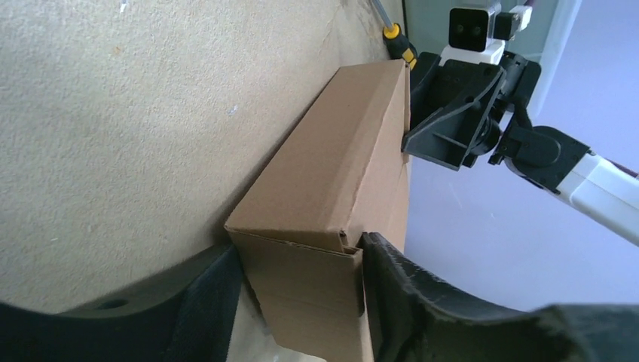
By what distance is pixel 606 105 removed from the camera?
58.7 centimetres

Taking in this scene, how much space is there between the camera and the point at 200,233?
0.131 m

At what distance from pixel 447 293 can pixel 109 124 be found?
104 millimetres

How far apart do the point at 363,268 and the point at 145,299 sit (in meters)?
0.079

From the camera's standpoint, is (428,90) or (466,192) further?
(466,192)

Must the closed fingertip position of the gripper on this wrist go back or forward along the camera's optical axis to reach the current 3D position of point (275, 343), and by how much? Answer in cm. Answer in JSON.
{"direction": "forward", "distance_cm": 5.1}

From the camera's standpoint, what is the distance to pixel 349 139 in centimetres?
16.5

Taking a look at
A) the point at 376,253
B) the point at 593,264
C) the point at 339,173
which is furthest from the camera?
the point at 593,264

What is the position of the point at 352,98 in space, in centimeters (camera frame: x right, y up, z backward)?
(1.7, 5.3, -20.1)

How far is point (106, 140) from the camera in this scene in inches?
3.64

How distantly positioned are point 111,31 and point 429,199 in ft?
2.257

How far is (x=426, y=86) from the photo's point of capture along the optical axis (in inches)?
12.94

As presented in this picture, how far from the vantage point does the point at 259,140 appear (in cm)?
16.4

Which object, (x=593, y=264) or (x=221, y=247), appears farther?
(x=593, y=264)

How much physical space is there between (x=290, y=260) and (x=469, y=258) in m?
0.653

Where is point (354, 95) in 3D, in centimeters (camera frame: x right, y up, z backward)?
(1.9, 5.6, -20.4)

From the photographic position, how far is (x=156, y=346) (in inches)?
2.89

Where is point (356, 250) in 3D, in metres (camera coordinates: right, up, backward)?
(0.012, -0.025, -0.124)

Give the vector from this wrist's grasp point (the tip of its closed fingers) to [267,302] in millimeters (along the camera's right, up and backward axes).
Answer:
(-20, -34, -9)

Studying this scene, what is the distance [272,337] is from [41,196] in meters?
0.152

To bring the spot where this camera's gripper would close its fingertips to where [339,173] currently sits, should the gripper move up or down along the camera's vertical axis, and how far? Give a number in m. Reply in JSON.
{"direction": "up", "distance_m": 0.029}

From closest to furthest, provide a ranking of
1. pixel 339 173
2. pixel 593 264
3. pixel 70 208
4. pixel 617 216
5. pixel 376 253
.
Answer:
pixel 70 208 < pixel 376 253 < pixel 339 173 < pixel 617 216 < pixel 593 264

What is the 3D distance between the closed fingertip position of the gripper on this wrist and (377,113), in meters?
0.080

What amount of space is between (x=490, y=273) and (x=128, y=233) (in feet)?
2.357

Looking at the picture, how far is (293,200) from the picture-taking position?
0.135 m

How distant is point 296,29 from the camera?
187 millimetres
